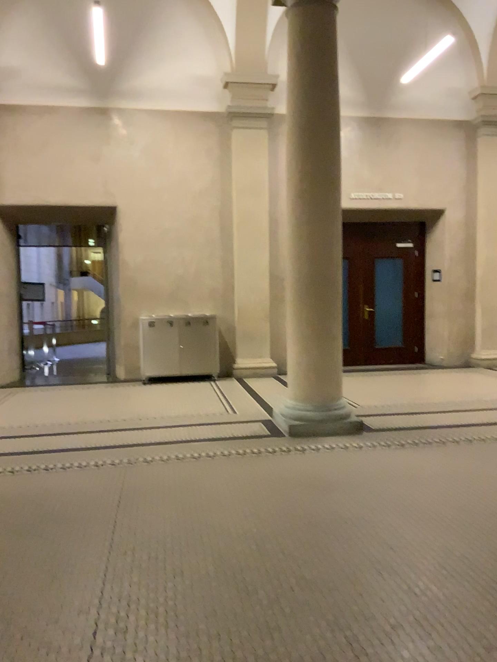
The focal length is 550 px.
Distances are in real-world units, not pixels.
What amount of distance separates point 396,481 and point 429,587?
1.40 meters

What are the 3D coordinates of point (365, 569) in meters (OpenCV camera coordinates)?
(0.55, 1.16, 2.60)

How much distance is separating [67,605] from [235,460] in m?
2.16

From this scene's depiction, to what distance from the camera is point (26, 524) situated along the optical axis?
3.17m

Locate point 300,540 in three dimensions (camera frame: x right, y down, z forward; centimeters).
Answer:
(28, 114, 291)

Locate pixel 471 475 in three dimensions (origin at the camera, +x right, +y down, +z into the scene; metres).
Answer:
(1.59, 1.08, 3.93)

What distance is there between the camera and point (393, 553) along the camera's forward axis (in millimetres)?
2756

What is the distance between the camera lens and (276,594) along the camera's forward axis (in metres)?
2.39

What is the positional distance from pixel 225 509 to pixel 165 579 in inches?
33.4

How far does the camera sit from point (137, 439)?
16.3ft

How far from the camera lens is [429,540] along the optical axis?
9.54 ft

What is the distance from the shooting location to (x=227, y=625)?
218 cm

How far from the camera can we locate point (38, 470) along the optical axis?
4.20m

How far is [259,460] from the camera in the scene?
14.3ft

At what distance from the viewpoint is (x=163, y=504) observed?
3.44 metres
